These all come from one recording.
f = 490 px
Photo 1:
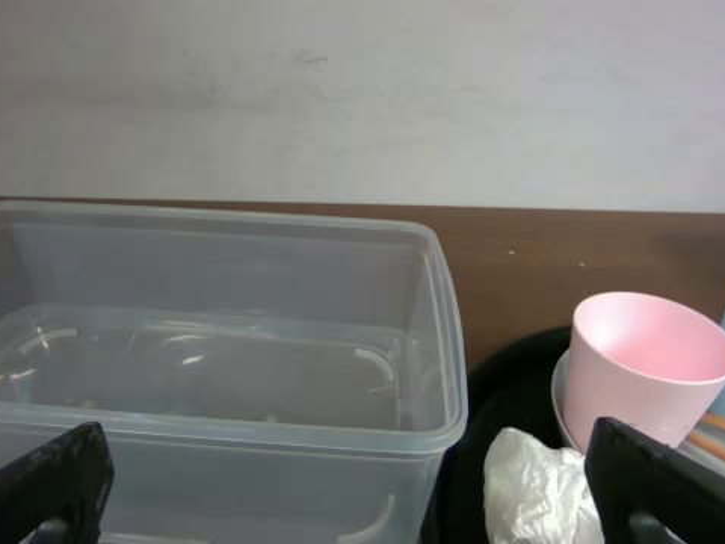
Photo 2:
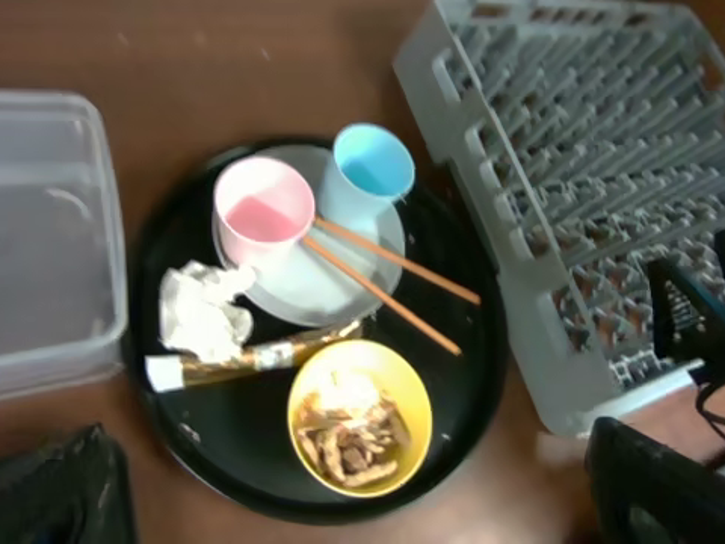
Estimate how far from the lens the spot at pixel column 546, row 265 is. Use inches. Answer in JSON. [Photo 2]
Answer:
{"answer_in": 18.4}
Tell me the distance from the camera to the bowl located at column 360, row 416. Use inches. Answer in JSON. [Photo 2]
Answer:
{"answer_in": 16.4}
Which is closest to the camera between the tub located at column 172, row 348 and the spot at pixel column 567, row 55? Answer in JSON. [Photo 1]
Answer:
{"answer": "tub located at column 172, row 348"}
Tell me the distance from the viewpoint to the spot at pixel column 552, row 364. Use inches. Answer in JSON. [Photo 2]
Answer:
{"answer_in": 18.8}
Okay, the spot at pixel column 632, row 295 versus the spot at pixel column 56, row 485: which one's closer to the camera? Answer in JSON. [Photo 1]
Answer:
{"answer": "spot at pixel column 56, row 485"}
